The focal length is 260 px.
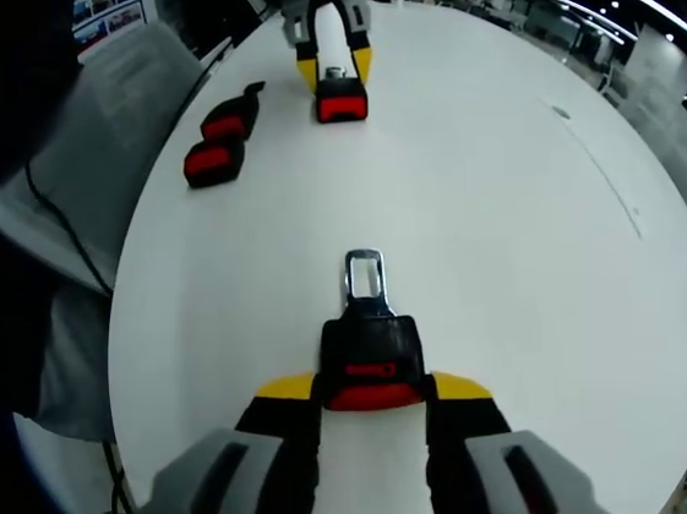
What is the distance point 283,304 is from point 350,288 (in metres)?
0.042

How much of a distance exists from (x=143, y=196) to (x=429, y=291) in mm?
284

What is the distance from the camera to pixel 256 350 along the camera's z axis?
0.455 ft

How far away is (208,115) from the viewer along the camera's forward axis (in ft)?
0.672

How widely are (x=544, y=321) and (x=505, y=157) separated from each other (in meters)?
0.162

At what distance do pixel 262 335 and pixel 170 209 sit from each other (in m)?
0.150

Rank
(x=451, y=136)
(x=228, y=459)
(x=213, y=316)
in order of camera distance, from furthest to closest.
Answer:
(x=451, y=136), (x=213, y=316), (x=228, y=459)

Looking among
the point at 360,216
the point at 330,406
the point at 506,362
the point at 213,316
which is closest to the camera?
the point at 330,406

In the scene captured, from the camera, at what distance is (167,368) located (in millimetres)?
132

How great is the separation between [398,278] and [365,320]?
4.2cm

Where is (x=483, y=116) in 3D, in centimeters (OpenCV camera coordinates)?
(16.0, -16.7, 24.0)

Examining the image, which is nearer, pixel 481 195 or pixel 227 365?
pixel 227 365

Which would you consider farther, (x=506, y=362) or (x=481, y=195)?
(x=481, y=195)

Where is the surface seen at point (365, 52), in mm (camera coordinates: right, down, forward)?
(18, -218, 212)

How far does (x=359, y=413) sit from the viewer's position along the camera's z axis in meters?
0.121

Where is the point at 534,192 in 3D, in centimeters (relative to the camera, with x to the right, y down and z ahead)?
(17.3, -6.1, 18.5)

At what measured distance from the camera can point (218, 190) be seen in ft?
0.653

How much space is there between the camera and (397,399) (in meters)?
0.100

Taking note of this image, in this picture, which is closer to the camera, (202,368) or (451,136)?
(202,368)

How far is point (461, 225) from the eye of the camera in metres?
0.170

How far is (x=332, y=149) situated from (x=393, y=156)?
53 millimetres

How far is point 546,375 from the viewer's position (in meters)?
0.117

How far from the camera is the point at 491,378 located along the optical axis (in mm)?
123
